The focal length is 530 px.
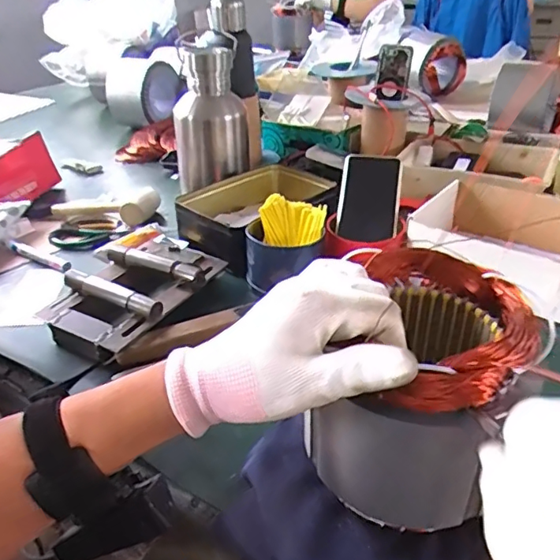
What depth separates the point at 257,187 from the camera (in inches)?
34.95

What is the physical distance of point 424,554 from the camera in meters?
0.37

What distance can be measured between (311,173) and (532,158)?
0.39 metres

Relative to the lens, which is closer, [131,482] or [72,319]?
[131,482]

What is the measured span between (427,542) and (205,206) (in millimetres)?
598

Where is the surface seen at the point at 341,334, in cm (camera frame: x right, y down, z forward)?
(3.5, 3.1, 30.4)

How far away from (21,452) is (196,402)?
99mm

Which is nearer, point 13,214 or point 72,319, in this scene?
point 72,319

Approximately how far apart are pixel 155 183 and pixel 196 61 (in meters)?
0.30

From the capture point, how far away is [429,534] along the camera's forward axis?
1.232 feet

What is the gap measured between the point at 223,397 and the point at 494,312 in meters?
0.21

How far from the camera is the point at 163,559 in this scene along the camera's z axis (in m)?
0.97

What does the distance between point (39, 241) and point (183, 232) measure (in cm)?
24.3

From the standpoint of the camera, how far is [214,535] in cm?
98.6

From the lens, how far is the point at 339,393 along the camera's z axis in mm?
284

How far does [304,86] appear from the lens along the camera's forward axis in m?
1.23

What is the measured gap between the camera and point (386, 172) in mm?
750

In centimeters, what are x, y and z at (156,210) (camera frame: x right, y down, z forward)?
(-21.0, -11.8, 90.3)

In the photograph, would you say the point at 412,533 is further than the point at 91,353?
No

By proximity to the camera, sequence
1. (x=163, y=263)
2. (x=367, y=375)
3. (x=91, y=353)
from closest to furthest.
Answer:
(x=367, y=375)
(x=91, y=353)
(x=163, y=263)

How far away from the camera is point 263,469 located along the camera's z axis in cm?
43.0

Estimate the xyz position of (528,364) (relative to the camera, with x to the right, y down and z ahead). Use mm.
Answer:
(146, 49, 311)

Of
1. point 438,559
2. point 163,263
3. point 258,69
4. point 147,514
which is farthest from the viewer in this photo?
point 258,69
